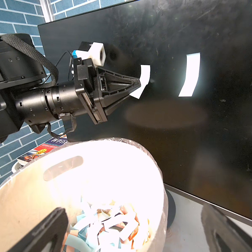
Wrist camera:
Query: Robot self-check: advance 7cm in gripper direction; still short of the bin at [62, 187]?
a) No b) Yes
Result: b
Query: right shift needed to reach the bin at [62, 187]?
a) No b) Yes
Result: a
